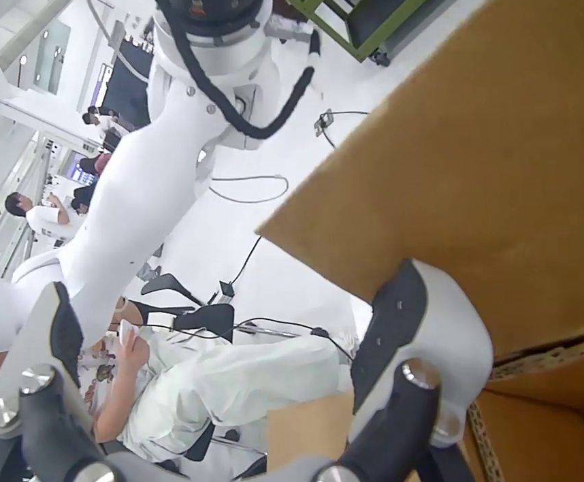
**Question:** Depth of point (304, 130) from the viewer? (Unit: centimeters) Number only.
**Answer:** 194.8

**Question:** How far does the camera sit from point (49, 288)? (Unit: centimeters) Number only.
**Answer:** 9.5

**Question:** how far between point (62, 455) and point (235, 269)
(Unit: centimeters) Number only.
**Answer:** 191.5

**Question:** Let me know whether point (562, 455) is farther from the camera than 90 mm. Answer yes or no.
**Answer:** yes

